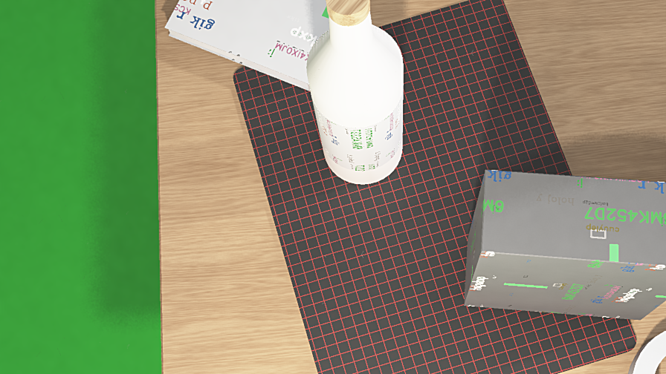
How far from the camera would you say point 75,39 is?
1.786 m

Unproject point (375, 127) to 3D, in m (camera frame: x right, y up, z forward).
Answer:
(0.035, 0.049, 0.816)

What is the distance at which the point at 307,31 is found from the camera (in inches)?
38.70

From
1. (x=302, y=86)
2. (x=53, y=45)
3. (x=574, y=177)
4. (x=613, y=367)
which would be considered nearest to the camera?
(x=574, y=177)

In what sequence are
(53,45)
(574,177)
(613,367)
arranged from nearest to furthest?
(574,177) < (613,367) < (53,45)

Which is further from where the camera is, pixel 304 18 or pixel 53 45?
pixel 53 45

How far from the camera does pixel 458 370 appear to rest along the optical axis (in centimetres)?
89.3

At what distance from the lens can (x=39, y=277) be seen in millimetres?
1656

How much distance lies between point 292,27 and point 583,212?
386 mm

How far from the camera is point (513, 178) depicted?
2.402 feet

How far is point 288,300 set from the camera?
92.4 cm

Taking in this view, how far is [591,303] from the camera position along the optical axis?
33.32 inches

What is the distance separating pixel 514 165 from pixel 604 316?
0.162 metres

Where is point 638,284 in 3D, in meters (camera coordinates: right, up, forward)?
(0.233, -0.075, 0.766)

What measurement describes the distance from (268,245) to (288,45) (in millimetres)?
198

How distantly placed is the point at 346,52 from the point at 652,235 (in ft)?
0.835

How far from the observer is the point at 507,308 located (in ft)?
2.959

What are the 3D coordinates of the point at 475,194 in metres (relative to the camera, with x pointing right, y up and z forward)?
(0.134, -0.007, 0.941)

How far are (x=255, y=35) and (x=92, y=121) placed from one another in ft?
2.707

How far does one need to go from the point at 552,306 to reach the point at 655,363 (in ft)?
0.327

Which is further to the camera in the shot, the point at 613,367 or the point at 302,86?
the point at 302,86

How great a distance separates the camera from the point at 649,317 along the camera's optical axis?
2.948 ft
